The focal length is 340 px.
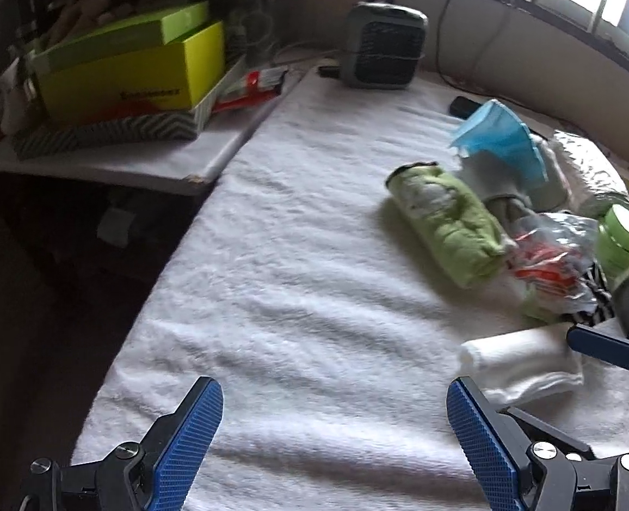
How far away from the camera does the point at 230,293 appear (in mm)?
211

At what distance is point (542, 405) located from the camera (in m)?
0.166

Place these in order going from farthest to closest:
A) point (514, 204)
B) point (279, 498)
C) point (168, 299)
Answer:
point (514, 204), point (168, 299), point (279, 498)

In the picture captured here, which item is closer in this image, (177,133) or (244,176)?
(244,176)

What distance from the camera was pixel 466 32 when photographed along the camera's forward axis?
49.0cm

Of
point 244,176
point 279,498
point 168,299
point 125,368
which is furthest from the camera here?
point 244,176

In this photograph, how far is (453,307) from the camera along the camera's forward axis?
21.2 cm

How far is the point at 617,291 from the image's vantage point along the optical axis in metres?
0.228

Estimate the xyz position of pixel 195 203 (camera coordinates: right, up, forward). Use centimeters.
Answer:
(-11.5, 5.1, 30.8)

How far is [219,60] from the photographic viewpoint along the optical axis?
436 mm

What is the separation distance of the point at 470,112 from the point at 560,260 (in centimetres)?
30.9

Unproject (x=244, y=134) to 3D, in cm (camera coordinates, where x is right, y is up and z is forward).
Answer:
(-7.8, 13.5, 35.2)

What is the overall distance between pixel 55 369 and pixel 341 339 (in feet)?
2.876

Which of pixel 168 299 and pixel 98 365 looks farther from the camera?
pixel 98 365

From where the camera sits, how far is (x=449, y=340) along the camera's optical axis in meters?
0.196

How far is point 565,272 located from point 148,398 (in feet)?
0.907

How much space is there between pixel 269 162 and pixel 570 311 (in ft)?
0.903

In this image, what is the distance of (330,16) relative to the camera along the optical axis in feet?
1.766

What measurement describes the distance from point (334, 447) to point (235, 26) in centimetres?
59.3

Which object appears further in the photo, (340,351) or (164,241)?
(164,241)

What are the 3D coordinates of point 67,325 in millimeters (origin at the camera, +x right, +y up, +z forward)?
(-694, -171, 738)

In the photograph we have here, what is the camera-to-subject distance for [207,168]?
306mm

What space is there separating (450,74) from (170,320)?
64.8 centimetres
